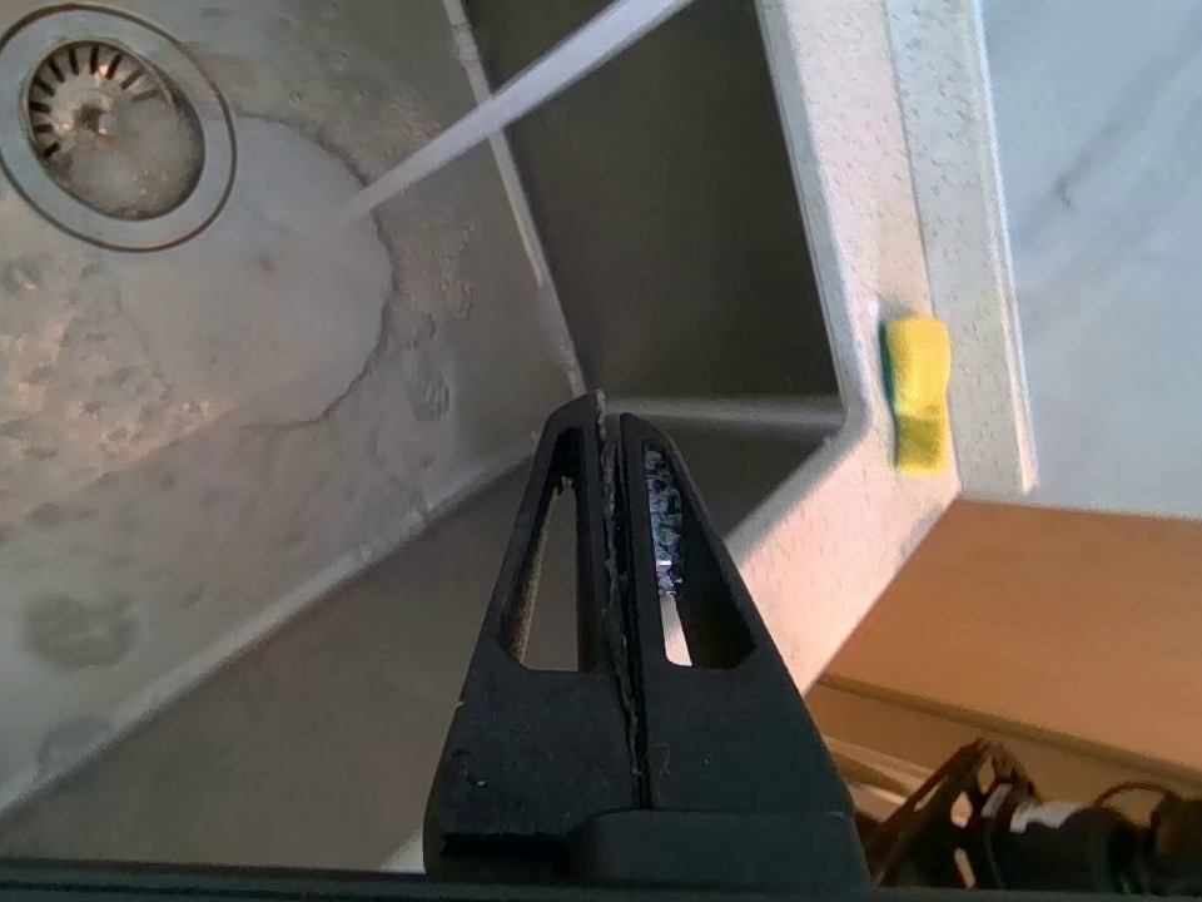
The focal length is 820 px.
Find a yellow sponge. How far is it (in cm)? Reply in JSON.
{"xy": [917, 387], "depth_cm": 49.8}
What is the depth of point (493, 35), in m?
0.537
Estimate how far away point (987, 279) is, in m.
0.515
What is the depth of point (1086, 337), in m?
0.500
